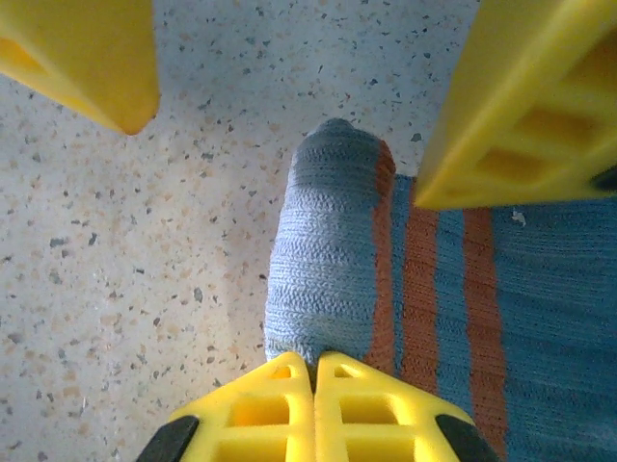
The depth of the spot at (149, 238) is 11.9 cm.
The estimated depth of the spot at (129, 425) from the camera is 10.2 cm.
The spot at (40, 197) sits 12.1 cm from the camera.
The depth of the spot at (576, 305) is 11.7 cm.
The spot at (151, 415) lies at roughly 10.4 cm from the camera.
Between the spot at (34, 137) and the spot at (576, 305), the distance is 18.6 cm.
